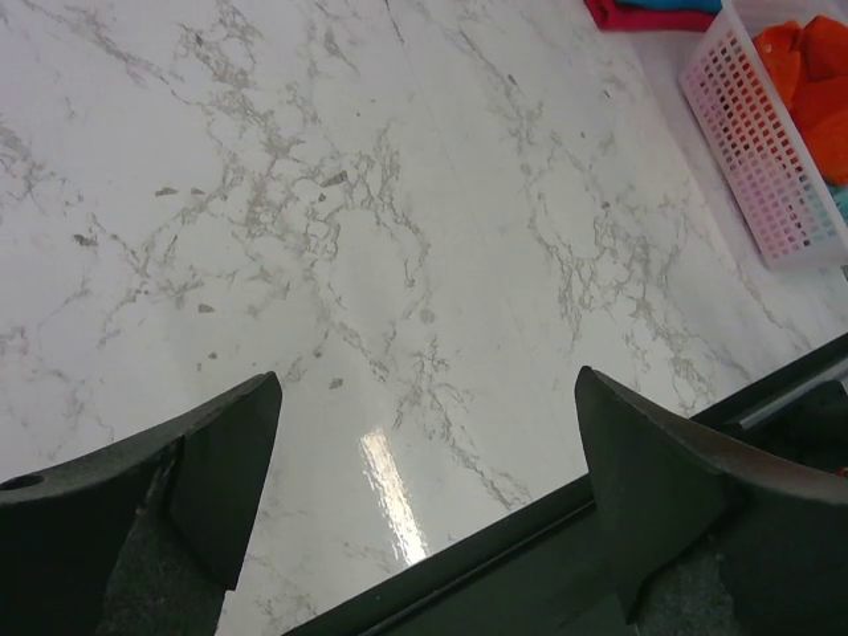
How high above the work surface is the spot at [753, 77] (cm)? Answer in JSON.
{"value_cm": 9.3}

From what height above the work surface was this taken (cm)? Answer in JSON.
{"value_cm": 37.2}

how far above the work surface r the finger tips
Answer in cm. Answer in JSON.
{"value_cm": 23.4}

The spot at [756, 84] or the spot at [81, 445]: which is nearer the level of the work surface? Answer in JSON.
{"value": "spot at [81, 445]"}

